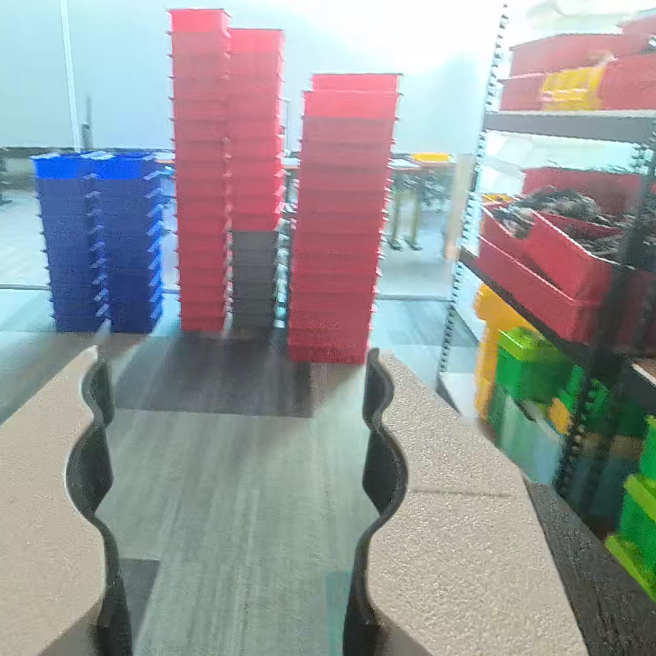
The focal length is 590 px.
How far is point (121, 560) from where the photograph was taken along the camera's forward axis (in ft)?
4.982

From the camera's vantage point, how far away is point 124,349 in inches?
119.61

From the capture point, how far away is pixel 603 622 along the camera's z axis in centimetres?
7.2

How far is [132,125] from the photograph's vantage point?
3700 mm

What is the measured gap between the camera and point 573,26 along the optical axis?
2.914 metres

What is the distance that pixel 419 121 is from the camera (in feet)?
12.453

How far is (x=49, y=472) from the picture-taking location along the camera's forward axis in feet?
0.279

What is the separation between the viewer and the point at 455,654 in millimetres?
65

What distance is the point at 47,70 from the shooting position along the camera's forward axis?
3.595m
